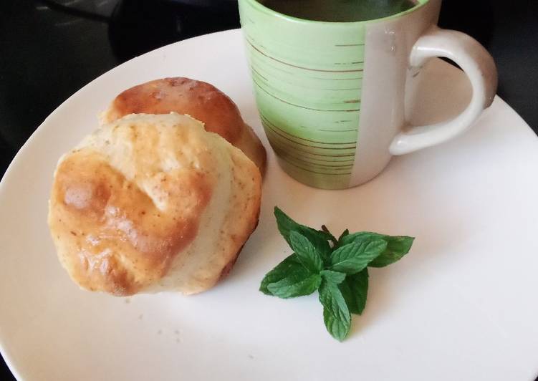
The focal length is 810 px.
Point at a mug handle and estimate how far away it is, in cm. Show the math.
Position in the image: (473, 70)
Edges: (424, 147), (470, 37)
Size in pixels = sqrt((470 - 424)**2 + (147 - 37)**2) = 119 px
True size ~ 4.4 cm
Distance from the camera = focal length * true size / size in pixels = 810 * 4.4 / 119 = 29.9 cm
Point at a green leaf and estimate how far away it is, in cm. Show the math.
Position in the image: (390, 250)
Edges: (341, 238), (408, 251)
Size in pixels = sqrt((408 - 341)**2 + (251 - 238)**2) = 68 px
True size ~ 2.6 cm
Distance from the camera = focal length * true size / size in pixels = 810 * 2.6 / 68 = 31.0 cm
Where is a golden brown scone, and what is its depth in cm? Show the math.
Position in the image: (152, 206)
Edges: (49, 225), (259, 187)
Size in pixels = sqrt((259 - 49)**2 + (225 - 187)**2) = 213 px
True size ~ 7.7 cm
Distance from the camera = focal length * true size / size in pixels = 810 * 7.7 / 213 = 29.3 cm
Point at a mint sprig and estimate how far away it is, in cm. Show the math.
Position in the image: (331, 268)
Edges: (265, 276), (408, 251)
Size in pixels = sqrt((408 - 265)**2 + (276 - 251)**2) = 145 px
True size ~ 5.4 cm
Distance from the camera = focal length * true size / size in pixels = 810 * 5.4 / 145 = 30.2 cm
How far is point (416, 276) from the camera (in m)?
0.311
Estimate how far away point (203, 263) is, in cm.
30.2
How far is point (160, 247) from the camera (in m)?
0.283
